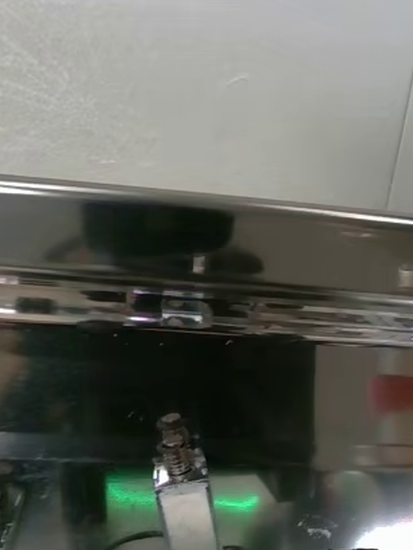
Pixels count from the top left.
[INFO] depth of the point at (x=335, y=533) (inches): 5
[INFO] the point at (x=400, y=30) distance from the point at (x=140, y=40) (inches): 2
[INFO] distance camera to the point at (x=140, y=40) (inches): 4
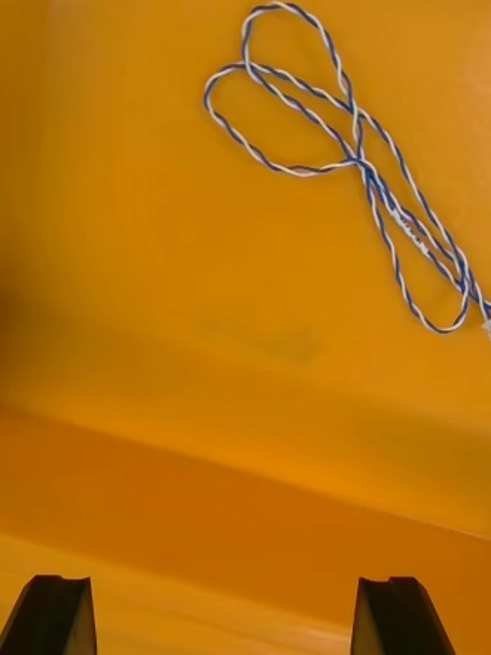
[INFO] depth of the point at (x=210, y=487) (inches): 10
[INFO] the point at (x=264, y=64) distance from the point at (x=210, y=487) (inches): 7
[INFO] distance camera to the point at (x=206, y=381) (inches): 10
